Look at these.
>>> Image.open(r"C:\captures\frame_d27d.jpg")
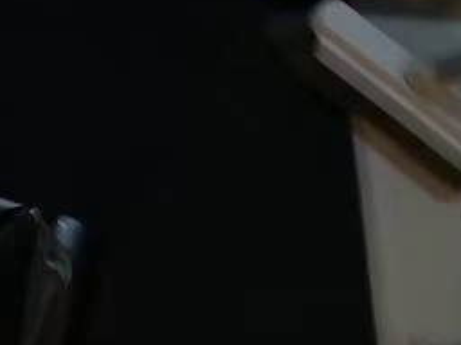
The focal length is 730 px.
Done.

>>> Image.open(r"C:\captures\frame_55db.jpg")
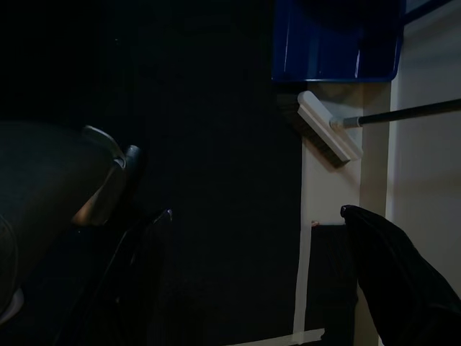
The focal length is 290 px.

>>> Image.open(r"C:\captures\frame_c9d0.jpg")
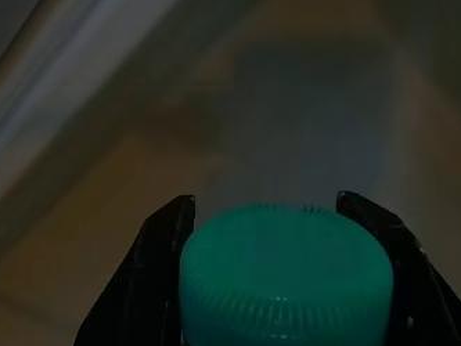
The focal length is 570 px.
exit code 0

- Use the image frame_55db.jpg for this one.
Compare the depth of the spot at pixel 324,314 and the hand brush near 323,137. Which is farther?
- Looks like the spot at pixel 324,314.
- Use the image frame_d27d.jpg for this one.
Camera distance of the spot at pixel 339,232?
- Depth: 24 inches.
